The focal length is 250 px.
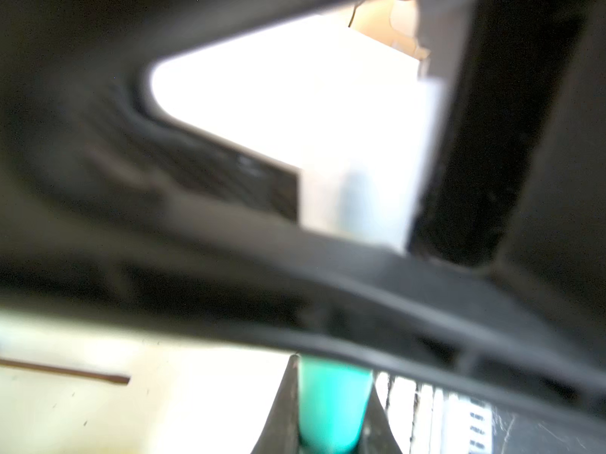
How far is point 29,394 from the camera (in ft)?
0.707

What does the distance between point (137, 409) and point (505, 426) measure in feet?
1.131

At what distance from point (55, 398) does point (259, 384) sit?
0.153 metres

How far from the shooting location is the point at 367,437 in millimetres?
59

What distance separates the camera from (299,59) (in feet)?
1.388

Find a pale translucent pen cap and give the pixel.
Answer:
(360, 184)

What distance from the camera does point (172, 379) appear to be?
0.229 meters

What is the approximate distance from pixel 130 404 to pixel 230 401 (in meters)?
0.077

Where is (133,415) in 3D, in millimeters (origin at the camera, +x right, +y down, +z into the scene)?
(-134, 141, 217)

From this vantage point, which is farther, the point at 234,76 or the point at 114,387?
the point at 234,76

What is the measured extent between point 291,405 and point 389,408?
222mm

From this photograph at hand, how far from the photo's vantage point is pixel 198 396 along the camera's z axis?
0.743ft

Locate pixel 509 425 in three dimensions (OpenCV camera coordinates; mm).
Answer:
(213, 191, 242)

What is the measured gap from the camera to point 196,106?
35.0 cm

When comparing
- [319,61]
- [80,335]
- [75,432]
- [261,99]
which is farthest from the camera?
[319,61]

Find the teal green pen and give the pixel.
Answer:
(332, 405)

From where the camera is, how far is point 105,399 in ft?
0.719

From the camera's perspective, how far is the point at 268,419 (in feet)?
0.216
